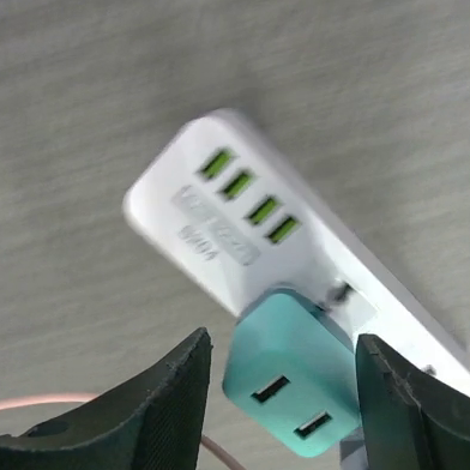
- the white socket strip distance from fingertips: 6.0 centimeters
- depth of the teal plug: 13.6 centimeters
